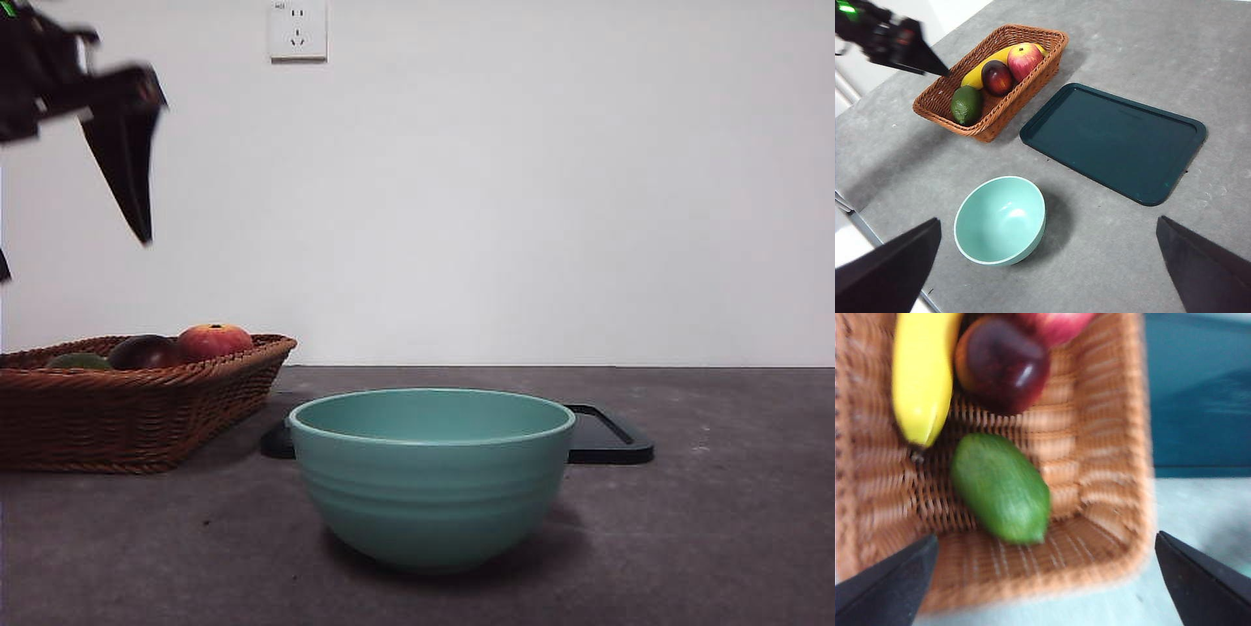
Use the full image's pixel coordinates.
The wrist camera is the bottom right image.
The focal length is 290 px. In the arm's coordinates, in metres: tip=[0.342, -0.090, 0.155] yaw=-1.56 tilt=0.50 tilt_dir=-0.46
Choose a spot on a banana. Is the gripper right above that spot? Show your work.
Banana: pixel (922, 371)
Going straight down, the gripper lands at: (1022, 523)
Offset right in the picture ≈ -0.064 m
Offset up in the picture ≈ 0.099 m
Picture right, in the arm's axes = (cos(yaw), sin(yaw)) = (cos(-1.56), sin(-1.56)) = (0.011, -1.000)
Picture up, in the arm's axes = (-sin(yaw), cos(yaw)) = (1.000, 0.011)
Move = offset right * picture right + offset up * picture up = -0.064 * (0.011, -1.000) + 0.099 * (1.000, 0.011) = (0.098, 0.065) m
New position = tip + move = (0.342, -0.090) + (0.098, 0.065) = (0.440, -0.025) m
Length of the move = sqrt(0.098^2 + 0.065^2) = 0.118 m
Lined up (within 0.02 m)? 0.118 >= 0.02, so no
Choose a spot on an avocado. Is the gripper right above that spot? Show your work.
Avocado: pixel (1001, 488)
Going straight down, the gripper lands at: (1022, 523)
Offset right in the picture ≈ -0.014 m
Offset up in the picture ≈ 0.023 m
Picture right, in the arm's axes = (cos(yaw), sin(yaw)) = (cos(-1.56), sin(-1.56)) = (0.011, -1.000)
Picture up, in the arm's axes = (-sin(yaw), cos(yaw)) = (1.000, 0.011)
Move = offset right * picture right + offset up * picture up = -0.014 * (0.011, -1.000) + 0.023 * (1.000, 0.011) = (0.023, 0.014) m
New position = tip + move = (0.342, -0.090) + (0.023, 0.014) = (0.365, -0.076) m
Length of the move = sqrt(0.023^2 + 0.014^2) = 0.027 m
Lined up (within 0.02 m)? 0.027 >= 0.02, so no
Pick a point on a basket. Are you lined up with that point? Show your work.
Basket: pixel (1095, 476)
Going straight down, the gripper lands at: (1022, 523)
Offset right in the picture ≈ 0.063 m
Offset up in the picture ≈ 0.032 m
Picture right, in the arm's axes = (cos(yaw), sin(yaw)) = (cos(-1.56), sin(-1.56)) = (0.011, -1.000)
Picture up, in the arm's axes = (-sin(yaw), cos(yaw)) = (1.000, 0.011)
Move = offset right * picture right + offset up * picture up = 0.063 * (0.011, -1.000) + 0.032 * (1.000, 0.011) = (0.033, -0.063) m
New position = tip + move = (0.342, -0.090) + (0.033, -0.063) = (0.375, -0.153) m
Length of the move = sqrt(0.033^2 + (-0.063)^2) = 0.071 m
Lined up (within 0.02 m)? 0.071 >= 0.02, so no
